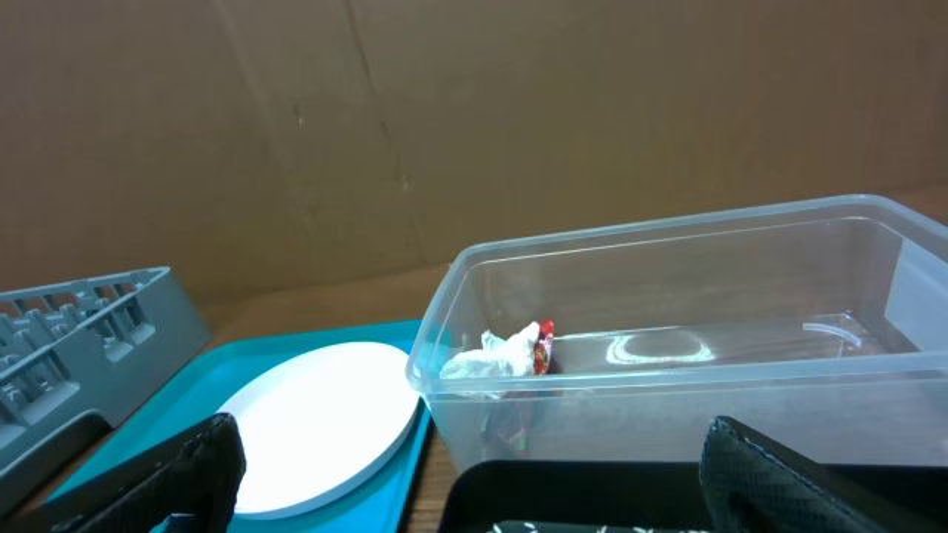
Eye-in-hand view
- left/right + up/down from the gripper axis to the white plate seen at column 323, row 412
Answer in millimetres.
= 127 left, 215 down
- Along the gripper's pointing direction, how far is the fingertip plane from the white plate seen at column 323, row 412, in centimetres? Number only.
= 24.9
